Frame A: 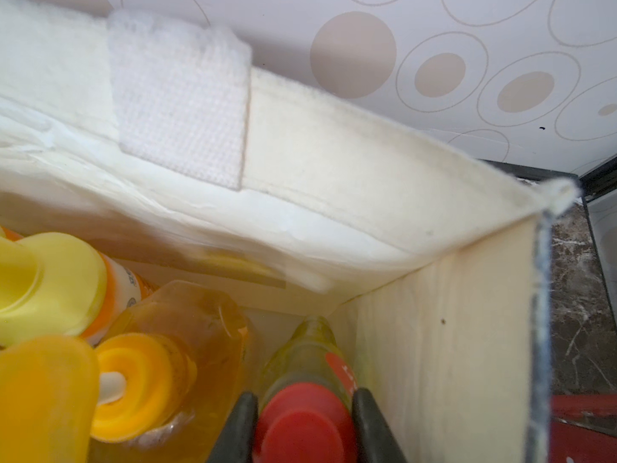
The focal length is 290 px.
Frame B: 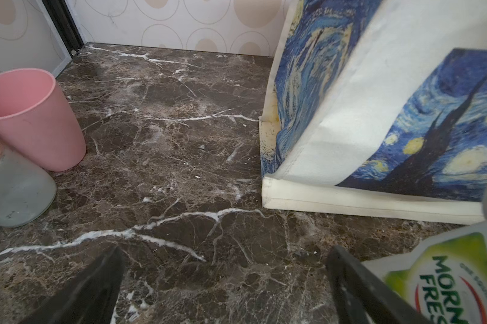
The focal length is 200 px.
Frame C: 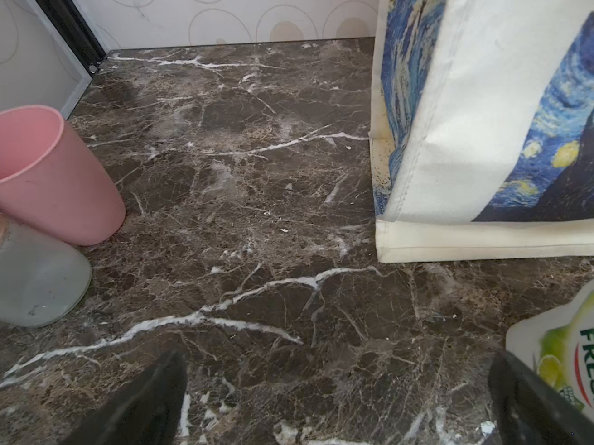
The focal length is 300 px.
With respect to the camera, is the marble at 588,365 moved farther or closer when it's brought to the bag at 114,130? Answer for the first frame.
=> Closer.
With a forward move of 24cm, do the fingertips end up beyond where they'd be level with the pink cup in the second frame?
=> Yes.
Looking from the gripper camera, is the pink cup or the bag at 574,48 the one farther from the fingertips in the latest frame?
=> The pink cup.
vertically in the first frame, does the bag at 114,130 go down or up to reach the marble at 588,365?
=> Down.
